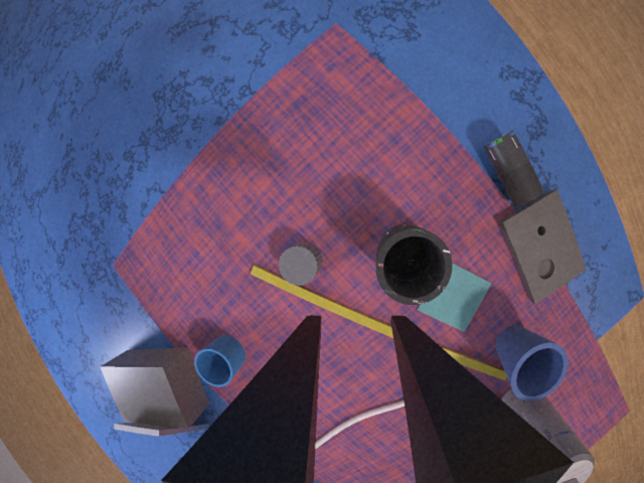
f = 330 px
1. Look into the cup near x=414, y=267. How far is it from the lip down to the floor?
7.5 cm
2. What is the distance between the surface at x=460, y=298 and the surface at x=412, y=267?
5.8 cm
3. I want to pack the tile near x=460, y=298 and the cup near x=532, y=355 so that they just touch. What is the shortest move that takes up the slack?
3.7 cm
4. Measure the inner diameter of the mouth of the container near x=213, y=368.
3.8 cm
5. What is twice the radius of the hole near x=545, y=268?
2.0 cm
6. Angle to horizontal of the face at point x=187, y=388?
90 degrees
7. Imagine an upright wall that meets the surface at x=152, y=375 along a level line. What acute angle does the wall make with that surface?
90 degrees
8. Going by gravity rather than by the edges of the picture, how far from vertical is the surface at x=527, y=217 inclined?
90 degrees
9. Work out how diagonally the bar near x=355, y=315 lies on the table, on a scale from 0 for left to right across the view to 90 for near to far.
23 degrees
